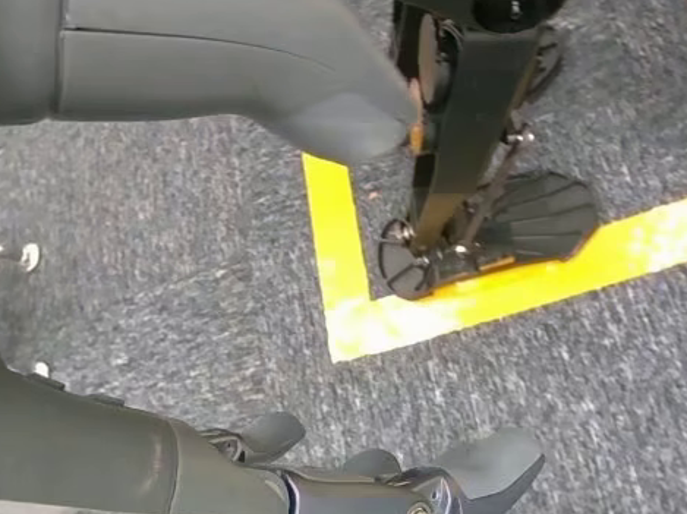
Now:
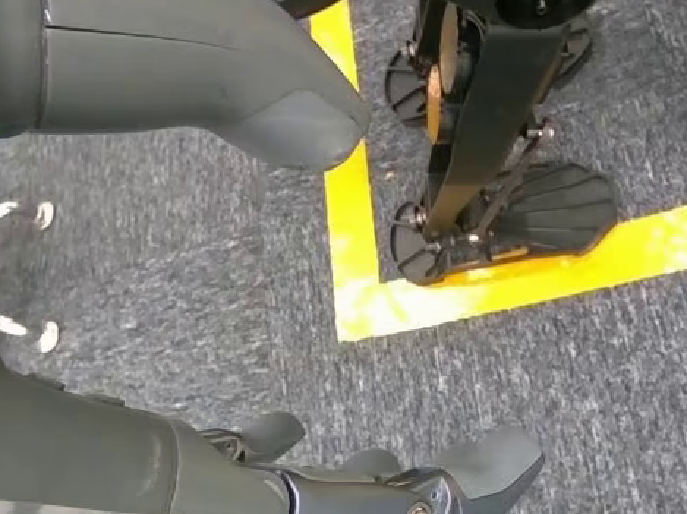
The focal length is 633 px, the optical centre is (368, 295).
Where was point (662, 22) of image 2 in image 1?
[627, 33]
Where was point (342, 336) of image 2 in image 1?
[335, 356]
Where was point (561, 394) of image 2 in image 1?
[558, 398]
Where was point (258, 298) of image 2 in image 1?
[249, 324]
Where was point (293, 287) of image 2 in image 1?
[284, 312]
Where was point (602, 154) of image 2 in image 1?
[580, 161]
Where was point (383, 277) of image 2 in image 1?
[373, 295]
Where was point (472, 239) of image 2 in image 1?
[459, 250]
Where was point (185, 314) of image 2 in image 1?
[176, 345]
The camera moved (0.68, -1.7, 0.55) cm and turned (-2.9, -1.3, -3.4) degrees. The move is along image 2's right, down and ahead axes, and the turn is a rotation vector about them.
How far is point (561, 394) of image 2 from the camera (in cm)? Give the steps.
In image 1: (558, 398)
Lens distortion: small
With the camera's turn undone = (558, 398) rotated by (2.9, 1.3, 3.4) degrees = (567, 377)
Disparity in y = 377 - 394 = -17 px
Pixels from centre = 377 - 295 = 82 px
Depth = (focal length * move down - pixels from centre * move ahead) / disparity = (633 * (-1.7) - 82 * 0.55) / (-17) = (-1076.1 - 45.1) / (-17) = -1121.2 / (-17) = 66.0 cm
